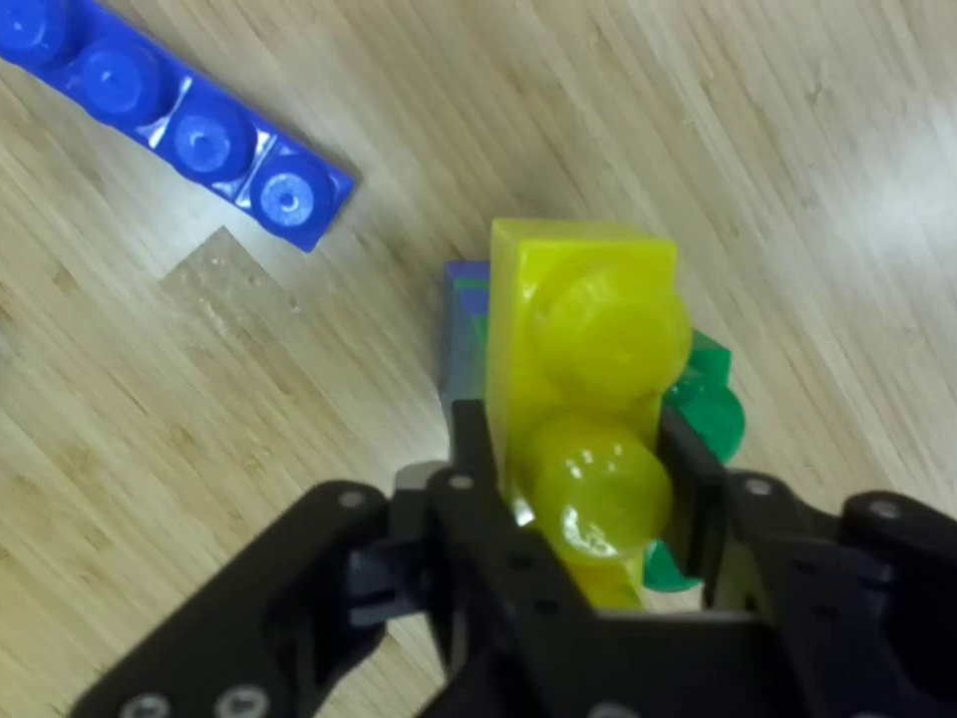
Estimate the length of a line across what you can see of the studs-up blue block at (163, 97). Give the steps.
True size: about 3.0 cm
Opposite edges: (135, 141), (185, 64)
Apparent size = sqrt((185 - 135)^2 + (141 - 64)^2) = 92 px
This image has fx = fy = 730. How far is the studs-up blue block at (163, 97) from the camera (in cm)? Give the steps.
Distance = focal length * true size / apparent size = 730 * 3.0 / 92 = 23.8 cm
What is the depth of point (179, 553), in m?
0.341
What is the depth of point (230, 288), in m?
0.304
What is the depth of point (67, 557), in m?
0.337
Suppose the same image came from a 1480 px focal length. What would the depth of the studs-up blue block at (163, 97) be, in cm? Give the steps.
Distance = focal length * true size / apparent size = 1480 * 3.0 / 92 = 48.3 cm
